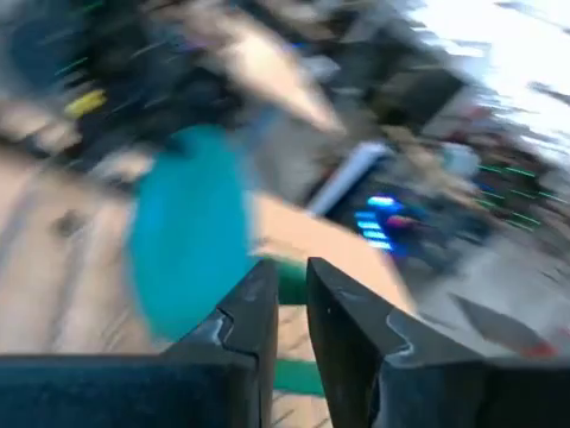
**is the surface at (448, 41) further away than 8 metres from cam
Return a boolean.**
False

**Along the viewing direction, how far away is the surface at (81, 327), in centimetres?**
58.7 centimetres

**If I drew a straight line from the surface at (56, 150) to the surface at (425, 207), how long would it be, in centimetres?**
307.3 centimetres

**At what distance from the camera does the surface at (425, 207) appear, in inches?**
132.9 inches

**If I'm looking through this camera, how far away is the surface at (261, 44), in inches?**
103.3 inches

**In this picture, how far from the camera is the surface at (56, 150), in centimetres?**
81.2 centimetres

